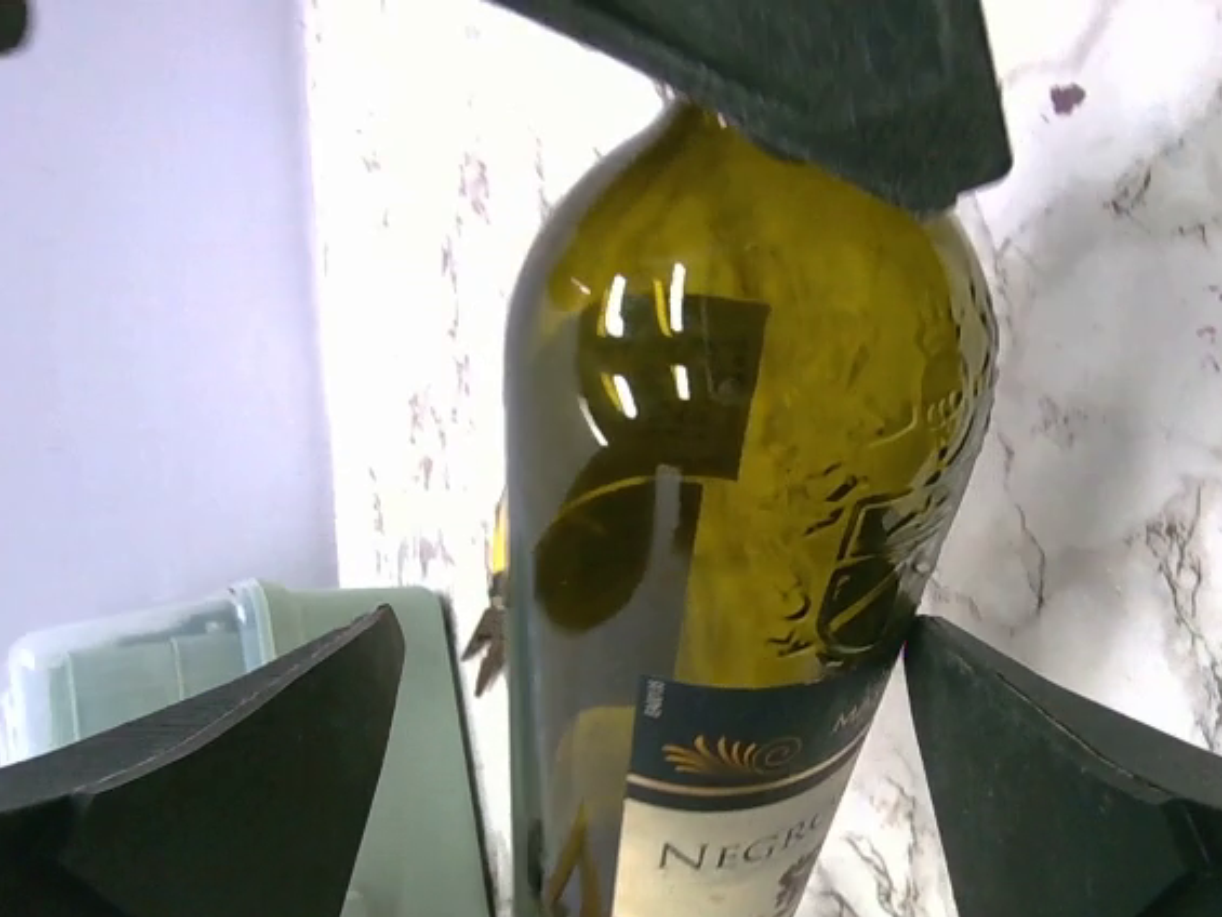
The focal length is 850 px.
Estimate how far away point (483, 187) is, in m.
0.46
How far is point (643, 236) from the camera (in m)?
0.10
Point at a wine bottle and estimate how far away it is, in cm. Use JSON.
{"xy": [753, 347], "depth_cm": 10.0}
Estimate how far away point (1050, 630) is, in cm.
24.5
